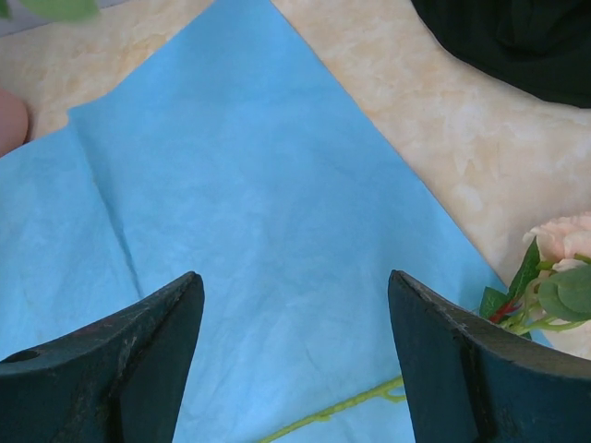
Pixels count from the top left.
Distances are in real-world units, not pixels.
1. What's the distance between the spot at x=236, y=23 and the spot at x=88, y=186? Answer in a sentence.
In the real scene, the spot at x=236, y=23 and the spot at x=88, y=186 are separated by 0.244m, point to point.
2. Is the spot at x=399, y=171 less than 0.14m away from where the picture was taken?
no
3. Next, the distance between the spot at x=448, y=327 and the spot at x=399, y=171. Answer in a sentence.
The distance separating the spot at x=448, y=327 and the spot at x=399, y=171 is roughly 0.246m.
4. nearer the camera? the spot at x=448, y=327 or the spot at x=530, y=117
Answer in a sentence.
Measured from the camera, the closer of the spot at x=448, y=327 and the spot at x=530, y=117 is the spot at x=448, y=327.
